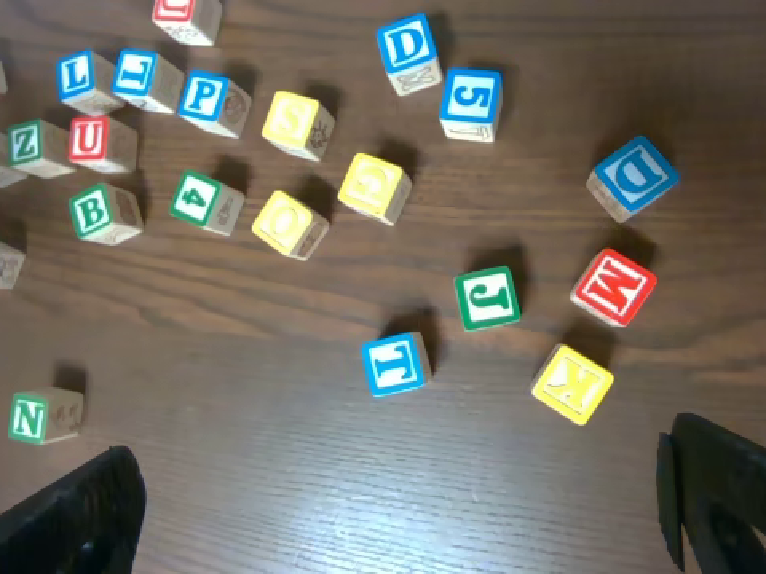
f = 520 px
Operator: For the yellow block near <573, 381> to have a larger x coordinate than the cube near <300, 121>, which way must the x-axis increase across the image: right or left? Answer in JSON.
Robot: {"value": "right"}
Operator: From the camera's view, which of right or left makes the statement 'the cube near <300, 121> lies to the ___ of the yellow block near <573, 381>' true? Answer in JSON.
Robot: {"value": "left"}
